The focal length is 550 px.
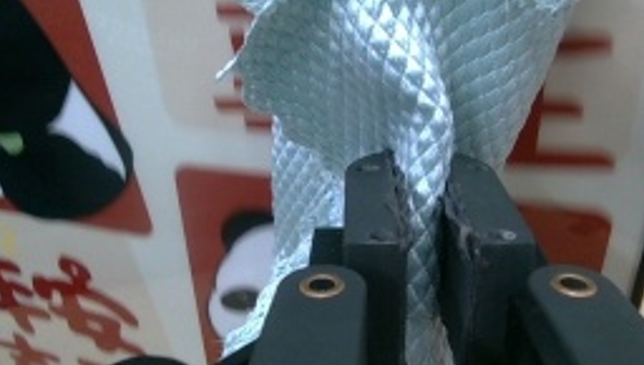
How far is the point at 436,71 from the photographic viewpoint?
3.39 inches

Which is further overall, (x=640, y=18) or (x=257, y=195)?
(x=257, y=195)

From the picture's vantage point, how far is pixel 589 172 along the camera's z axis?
4.87 inches

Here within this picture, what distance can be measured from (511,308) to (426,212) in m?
0.021

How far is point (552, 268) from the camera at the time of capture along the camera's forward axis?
0.071 metres

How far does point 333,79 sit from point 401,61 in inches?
0.52

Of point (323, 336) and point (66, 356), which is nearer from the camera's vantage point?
point (323, 336)

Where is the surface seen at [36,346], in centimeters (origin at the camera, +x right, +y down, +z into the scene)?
(-13.3, 7.7, 26.9)

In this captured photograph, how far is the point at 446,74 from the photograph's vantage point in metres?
0.089

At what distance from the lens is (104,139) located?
175 mm

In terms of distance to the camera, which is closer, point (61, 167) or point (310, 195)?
point (310, 195)

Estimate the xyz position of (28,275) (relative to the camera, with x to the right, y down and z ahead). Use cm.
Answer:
(-12.0, 3.8, 23.7)

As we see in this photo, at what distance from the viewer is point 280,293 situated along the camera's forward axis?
69mm

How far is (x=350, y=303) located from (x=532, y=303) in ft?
0.074

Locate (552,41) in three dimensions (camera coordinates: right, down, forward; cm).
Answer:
(3.8, -2.3, 8.6)

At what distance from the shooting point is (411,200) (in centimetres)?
8.9

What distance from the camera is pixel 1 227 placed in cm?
22.4

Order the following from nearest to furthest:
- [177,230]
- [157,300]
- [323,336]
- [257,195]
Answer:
[323,336] < [257,195] < [177,230] < [157,300]

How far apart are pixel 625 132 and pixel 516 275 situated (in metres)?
0.065

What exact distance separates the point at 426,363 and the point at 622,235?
0.071 m

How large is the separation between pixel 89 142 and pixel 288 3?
0.113m

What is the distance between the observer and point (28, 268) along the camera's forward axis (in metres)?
0.233

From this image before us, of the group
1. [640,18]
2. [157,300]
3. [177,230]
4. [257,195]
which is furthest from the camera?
[157,300]
